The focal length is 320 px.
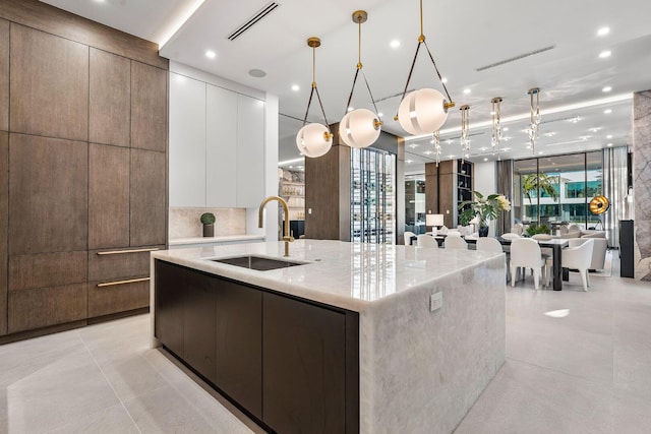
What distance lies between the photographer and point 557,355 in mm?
2633

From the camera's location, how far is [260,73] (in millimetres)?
4578

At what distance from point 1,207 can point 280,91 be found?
12.3 feet

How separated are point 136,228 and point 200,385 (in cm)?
239

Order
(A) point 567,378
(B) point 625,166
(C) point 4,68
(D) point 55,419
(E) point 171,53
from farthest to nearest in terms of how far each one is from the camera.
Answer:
(B) point 625,166, (E) point 171,53, (C) point 4,68, (A) point 567,378, (D) point 55,419

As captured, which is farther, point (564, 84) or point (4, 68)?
point (564, 84)

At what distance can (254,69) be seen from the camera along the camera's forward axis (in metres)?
4.45

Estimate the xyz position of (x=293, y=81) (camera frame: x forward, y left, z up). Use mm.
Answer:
(4863, 483, 2041)

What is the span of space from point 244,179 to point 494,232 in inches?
437

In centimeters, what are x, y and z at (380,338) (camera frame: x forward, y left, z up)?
(118, -20, -45)

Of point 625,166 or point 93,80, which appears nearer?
point 93,80

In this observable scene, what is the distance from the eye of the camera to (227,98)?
476cm

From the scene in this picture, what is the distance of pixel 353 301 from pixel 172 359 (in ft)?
6.93

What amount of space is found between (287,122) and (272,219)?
2.91 metres

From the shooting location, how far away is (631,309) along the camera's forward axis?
390 centimetres

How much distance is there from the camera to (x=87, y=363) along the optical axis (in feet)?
8.43

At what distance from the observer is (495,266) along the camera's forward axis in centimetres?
225

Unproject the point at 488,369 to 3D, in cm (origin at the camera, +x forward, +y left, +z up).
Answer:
(216, -110, -102)

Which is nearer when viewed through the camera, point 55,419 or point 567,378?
point 55,419

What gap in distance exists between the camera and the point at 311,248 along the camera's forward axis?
9.30 feet

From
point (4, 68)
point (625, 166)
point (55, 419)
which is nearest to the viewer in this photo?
point (55, 419)

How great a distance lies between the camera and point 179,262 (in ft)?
7.59

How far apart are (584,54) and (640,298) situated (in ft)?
11.0
